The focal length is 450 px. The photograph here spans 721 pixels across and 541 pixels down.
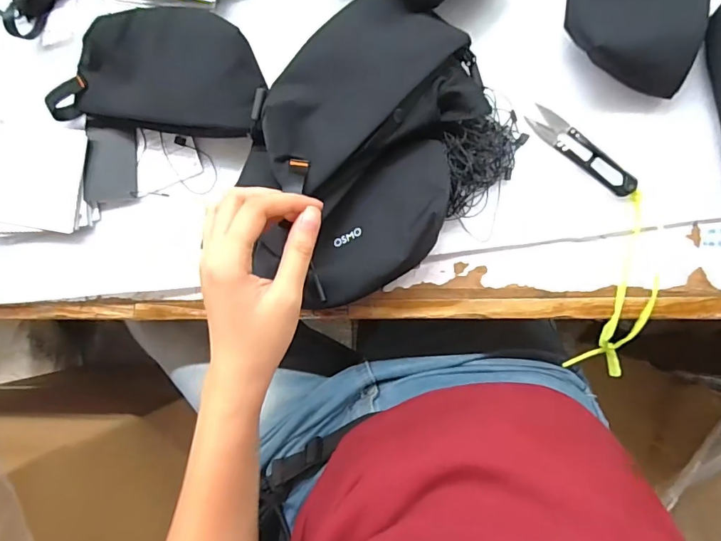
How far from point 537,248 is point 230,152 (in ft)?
0.94

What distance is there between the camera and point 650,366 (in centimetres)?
70.2

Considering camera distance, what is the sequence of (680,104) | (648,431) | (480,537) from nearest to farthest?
1. (480,537)
2. (680,104)
3. (648,431)

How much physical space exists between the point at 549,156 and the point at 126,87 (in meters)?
0.38

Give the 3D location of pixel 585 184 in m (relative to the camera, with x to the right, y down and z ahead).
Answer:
(0.184, -0.070, 0.375)

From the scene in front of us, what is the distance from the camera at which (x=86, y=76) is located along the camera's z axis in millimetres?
410

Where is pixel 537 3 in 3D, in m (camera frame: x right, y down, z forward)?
(0.151, -0.228, 0.395)

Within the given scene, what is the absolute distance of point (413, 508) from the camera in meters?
0.28

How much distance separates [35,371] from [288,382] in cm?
101.5

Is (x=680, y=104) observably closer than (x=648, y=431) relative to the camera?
Yes

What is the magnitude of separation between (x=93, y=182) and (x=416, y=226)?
31.8 cm

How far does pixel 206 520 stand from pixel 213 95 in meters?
0.34

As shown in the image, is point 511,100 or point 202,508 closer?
point 202,508

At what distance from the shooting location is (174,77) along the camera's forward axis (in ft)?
1.30

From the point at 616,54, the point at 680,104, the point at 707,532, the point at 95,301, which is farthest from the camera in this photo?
the point at 707,532

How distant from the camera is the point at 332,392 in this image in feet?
1.44

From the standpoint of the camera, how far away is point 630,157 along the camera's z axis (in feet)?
1.21

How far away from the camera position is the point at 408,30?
1.162 feet

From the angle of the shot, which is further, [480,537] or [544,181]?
[544,181]

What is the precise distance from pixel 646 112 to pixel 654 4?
7.7cm

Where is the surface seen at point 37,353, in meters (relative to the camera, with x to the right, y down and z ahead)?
(-0.822, 0.212, 1.119)

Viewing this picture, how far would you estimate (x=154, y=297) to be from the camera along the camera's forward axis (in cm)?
42.7

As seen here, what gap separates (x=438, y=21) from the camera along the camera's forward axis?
1.207 feet
